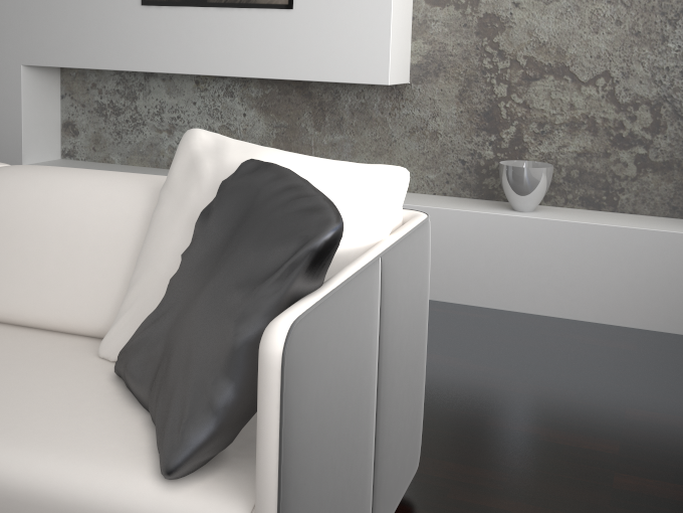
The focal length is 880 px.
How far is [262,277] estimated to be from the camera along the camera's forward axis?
1.41 meters

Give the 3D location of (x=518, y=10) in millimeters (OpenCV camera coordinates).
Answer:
(735, -1014, 3563)

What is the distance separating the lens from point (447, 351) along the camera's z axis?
3093 mm

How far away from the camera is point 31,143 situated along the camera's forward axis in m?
4.34

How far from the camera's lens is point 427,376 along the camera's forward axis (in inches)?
113

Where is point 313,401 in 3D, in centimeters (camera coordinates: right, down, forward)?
(-4, 21, 135)

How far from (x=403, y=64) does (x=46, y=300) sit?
6.89 feet

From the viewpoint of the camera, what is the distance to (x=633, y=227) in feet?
10.9

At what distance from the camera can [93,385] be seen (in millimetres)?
1741

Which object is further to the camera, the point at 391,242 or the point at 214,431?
the point at 391,242

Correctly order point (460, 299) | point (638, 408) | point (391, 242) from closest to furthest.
point (391, 242), point (638, 408), point (460, 299)

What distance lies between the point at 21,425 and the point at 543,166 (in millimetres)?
2558

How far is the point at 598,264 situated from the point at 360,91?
1.28 meters

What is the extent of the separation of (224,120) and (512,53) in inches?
55.3

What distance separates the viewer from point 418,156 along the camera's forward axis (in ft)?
12.7

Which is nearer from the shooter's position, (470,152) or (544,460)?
(544,460)

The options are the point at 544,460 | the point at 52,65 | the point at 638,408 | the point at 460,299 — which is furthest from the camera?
the point at 52,65

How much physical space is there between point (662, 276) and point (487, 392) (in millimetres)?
1007

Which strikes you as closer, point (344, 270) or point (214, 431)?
point (214, 431)

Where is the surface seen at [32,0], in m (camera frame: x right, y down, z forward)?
(-1.46, -1.20, 4.10)

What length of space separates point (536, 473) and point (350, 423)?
0.90 m

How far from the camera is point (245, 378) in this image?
1.38 metres

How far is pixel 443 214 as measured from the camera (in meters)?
3.58
